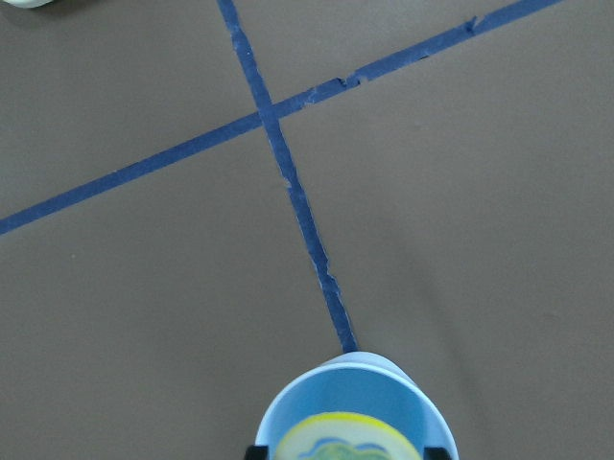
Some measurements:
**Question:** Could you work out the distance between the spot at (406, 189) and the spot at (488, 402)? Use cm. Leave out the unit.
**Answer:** 12.4

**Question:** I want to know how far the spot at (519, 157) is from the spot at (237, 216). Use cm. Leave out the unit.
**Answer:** 16.5

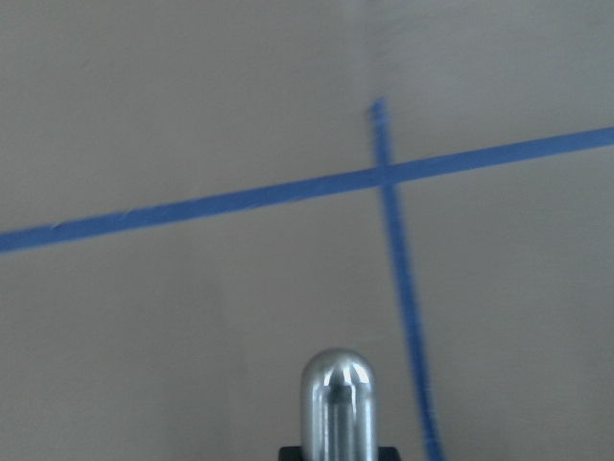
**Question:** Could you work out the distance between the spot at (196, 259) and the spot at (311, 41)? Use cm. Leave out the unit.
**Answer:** 12.7

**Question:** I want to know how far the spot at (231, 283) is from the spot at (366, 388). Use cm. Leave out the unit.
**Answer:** 9.9

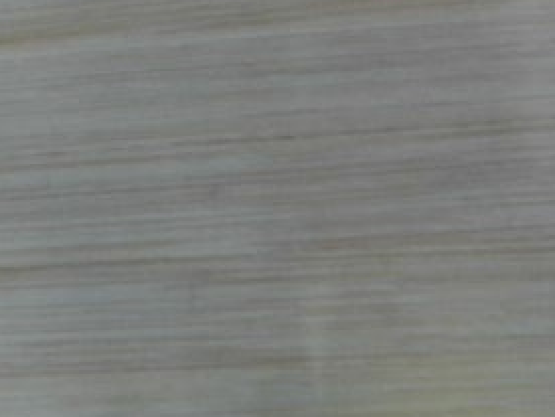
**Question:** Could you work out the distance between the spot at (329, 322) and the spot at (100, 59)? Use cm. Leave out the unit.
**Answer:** 7.4

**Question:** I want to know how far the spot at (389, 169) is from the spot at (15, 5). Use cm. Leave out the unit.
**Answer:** 8.9

